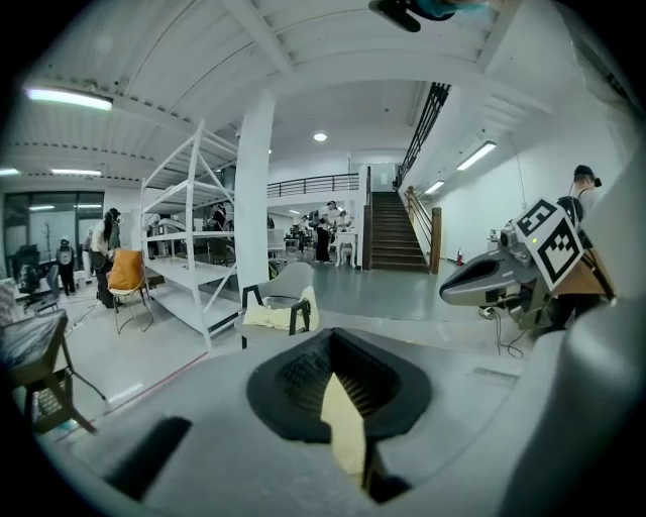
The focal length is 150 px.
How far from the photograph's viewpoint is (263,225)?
1512 millimetres

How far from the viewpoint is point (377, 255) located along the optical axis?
3491 mm

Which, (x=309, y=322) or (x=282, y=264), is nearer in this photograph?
(x=309, y=322)

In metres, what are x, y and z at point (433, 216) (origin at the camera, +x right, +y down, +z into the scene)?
(2.110, -0.760, 2.665)

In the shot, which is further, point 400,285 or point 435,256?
point 435,256

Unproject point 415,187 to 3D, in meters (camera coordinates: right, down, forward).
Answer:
(2.998, -2.320, 4.602)

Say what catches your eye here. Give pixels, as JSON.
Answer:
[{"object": "staircase", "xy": [391, 229]}]

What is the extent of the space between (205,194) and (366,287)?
2.414 metres

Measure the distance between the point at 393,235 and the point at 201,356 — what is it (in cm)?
440.8

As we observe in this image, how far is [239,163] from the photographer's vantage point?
128.5 cm

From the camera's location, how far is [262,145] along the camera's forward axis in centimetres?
135.3

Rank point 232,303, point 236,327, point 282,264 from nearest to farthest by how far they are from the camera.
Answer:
point 236,327 < point 232,303 < point 282,264

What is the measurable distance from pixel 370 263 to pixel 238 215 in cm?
262.5

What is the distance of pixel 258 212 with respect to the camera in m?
1.443

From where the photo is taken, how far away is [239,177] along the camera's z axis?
130.3cm

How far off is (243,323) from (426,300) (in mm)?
1967

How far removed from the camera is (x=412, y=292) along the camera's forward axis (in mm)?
1970

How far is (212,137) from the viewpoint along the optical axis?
1.032m
